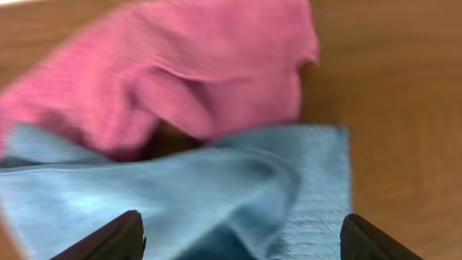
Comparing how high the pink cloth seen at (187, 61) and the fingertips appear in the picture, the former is higher.
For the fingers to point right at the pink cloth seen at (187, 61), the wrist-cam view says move up.
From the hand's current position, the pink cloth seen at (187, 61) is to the left.
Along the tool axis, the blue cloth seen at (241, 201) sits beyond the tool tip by 7.8 cm.
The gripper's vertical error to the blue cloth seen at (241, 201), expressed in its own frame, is 4.8 cm down.
